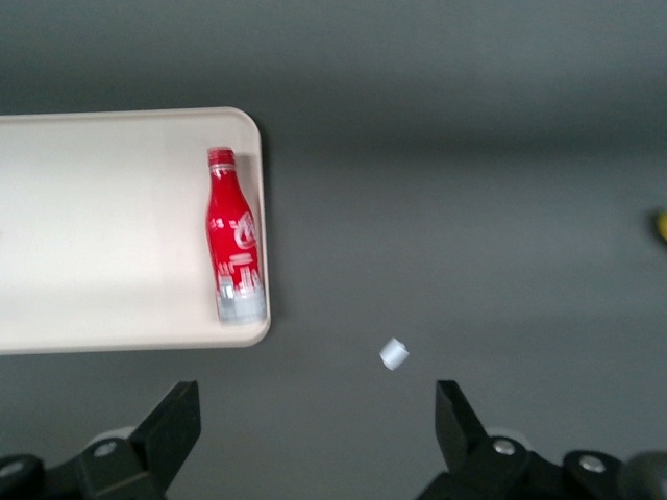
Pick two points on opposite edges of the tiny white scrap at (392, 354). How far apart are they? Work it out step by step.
Real size ≈ 3.6 cm
Edge pixels: (383, 365), (403, 343)
Size in the image = √((403 − 383)² + (365 − 343)²) = 30 px
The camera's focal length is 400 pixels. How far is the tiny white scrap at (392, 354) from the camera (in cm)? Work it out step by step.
Distance = focal length × real size / size in the image = 400 × 3.6 / 30 = 48.0 cm
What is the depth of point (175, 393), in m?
0.130
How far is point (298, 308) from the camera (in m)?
0.481
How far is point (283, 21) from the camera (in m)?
0.450
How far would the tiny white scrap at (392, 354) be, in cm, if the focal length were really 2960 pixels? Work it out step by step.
Distance = focal length × real size / size in the image = 2960 × 3.6 / 30 = 355.2 cm
